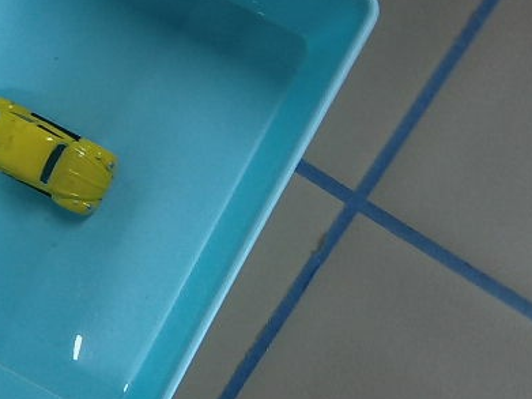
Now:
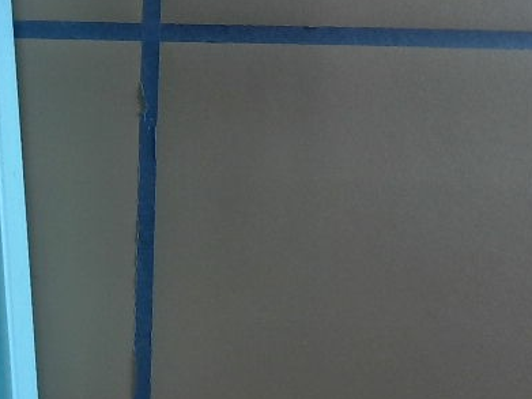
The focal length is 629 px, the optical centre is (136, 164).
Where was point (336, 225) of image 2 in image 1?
[381, 324]
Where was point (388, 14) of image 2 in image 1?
[489, 178]
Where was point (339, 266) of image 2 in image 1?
[370, 356]
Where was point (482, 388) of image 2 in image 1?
out of view
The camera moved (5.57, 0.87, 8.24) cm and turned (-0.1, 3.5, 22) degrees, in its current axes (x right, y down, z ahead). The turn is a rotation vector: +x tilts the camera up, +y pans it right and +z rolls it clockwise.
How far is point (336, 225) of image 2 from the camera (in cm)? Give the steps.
Match in image 1: (381, 324)
Lens distortion: small
Without the rotation = (381, 324) rotated by (0.1, -3.5, -22) degrees = (379, 225)
Disparity in x = 379 − 336 = 43 px
Pixels from centre = 379 − 136 = 243 px
Depth = (focal length × move right − pixels from centre × move ahead) ÷ disparity = (629 × 5.57 − 243 × 8.24) ÷ 43 = (3503.53 − 2002.32) ÷ 43 = 1501.21 ÷ 43 = 34.9 cm
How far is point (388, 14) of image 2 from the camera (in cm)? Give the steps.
Match in image 1: (489, 178)
Lens distortion: small
Without the rotation = (489, 178) rotated by (0.1, -3.5, -22) degrees = (421, 54)
Disparity in y = 54 − 14 = 40 px
Pixels from centre = 54 − 164 = -110 px
Depth = (focal length × move down − pixels from centre × move ahead) ÷ disparity = (629 × 0.87 − (-110) × 8.24) ÷ 40 = (547.23 − (-906.4)) ÷ 40 = 1453.63 ÷ 40 = 36.3 cm
